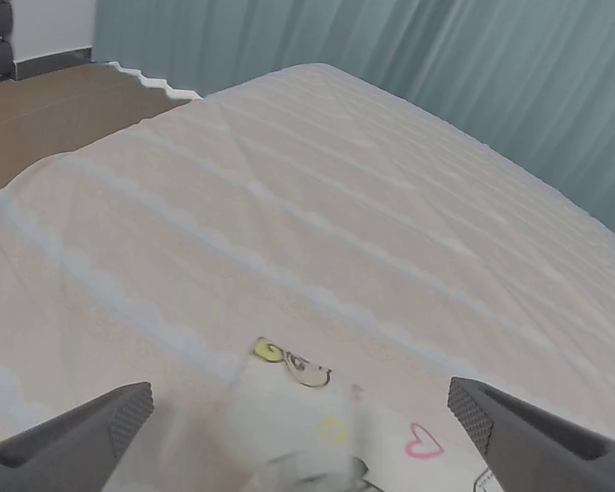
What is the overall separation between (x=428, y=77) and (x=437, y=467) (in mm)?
1248

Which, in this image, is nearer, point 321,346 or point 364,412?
point 364,412

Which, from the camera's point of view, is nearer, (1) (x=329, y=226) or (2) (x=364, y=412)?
(2) (x=364, y=412)

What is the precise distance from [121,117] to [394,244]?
127.0 centimetres

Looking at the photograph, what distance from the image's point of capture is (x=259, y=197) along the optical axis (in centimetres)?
27.3

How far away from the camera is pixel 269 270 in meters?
0.22

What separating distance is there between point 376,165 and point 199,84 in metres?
1.33

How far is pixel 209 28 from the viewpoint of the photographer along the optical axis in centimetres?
119.3

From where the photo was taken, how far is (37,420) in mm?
102

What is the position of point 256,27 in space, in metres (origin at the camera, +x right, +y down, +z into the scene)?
(-0.211, -0.916, 1.147)

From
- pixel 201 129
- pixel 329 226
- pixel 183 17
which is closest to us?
pixel 329 226

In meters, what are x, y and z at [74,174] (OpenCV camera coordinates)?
(-0.190, -0.057, 0.217)

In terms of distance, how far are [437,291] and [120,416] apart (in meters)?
0.25

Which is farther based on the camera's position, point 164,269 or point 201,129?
point 201,129

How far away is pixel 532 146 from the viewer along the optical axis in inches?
42.61

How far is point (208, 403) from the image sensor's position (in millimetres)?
139

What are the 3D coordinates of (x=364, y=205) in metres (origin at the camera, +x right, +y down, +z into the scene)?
(0.058, -0.041, 0.321)

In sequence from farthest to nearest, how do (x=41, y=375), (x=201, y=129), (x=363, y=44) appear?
1. (x=363, y=44)
2. (x=201, y=129)
3. (x=41, y=375)

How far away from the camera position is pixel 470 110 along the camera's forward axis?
108.4 cm

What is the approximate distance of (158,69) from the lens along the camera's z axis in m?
1.38

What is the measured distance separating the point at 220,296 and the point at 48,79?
69.35 inches

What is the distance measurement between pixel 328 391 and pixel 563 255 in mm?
512

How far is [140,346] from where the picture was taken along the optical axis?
147mm
